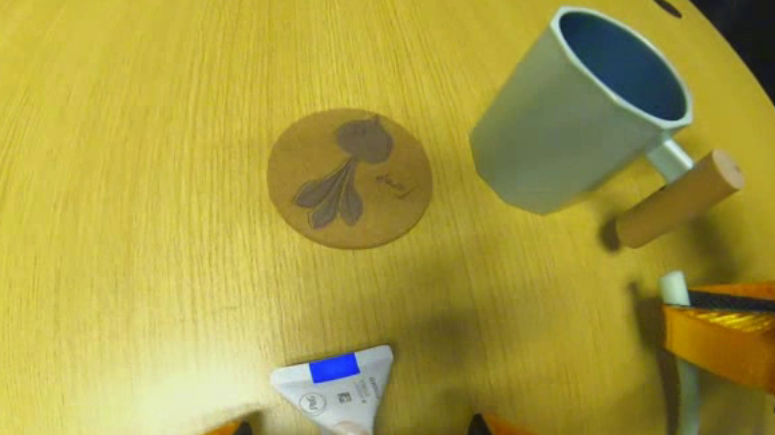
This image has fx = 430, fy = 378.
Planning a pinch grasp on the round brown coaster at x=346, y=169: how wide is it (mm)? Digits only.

85

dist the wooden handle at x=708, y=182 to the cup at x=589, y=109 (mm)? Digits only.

60

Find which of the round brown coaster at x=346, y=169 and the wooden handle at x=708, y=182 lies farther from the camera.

round brown coaster

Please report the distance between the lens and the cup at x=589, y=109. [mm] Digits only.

138

